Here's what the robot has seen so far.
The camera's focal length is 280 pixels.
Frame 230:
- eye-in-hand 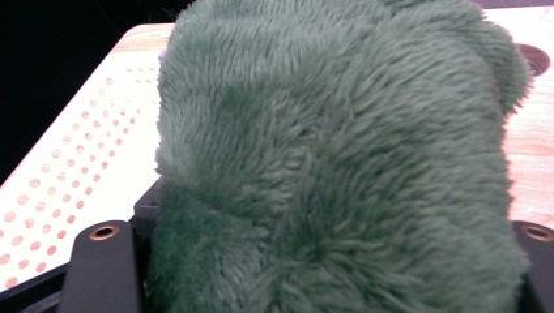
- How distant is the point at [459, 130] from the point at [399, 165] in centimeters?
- around 1.2 cm
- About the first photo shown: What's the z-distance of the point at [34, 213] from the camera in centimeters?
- around 32.0 cm
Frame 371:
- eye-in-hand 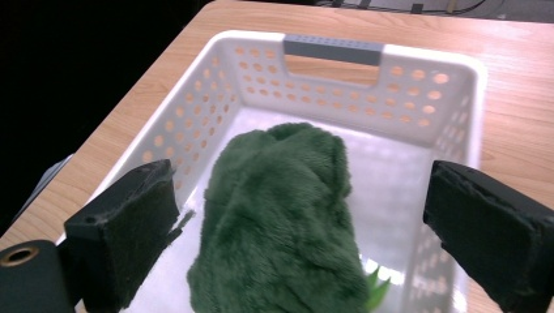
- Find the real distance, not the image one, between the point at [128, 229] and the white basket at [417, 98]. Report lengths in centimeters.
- around 21.4 cm
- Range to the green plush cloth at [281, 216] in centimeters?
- around 14.5 cm
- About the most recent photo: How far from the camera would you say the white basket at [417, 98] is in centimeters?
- around 21.4 cm
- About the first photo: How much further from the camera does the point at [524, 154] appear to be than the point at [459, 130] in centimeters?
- around 17.3 cm
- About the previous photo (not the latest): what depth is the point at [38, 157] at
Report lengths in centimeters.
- around 36.1 cm
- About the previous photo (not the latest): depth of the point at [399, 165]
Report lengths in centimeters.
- around 4.9 cm
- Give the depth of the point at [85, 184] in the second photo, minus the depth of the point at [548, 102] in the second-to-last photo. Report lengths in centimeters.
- 5.6 cm
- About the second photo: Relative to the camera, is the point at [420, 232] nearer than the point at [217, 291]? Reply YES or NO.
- NO
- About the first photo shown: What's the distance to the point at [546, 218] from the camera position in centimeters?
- around 19.6 cm
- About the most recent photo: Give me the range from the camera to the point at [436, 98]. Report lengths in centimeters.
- around 20.6 cm
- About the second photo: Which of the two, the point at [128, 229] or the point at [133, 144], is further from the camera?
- the point at [133, 144]
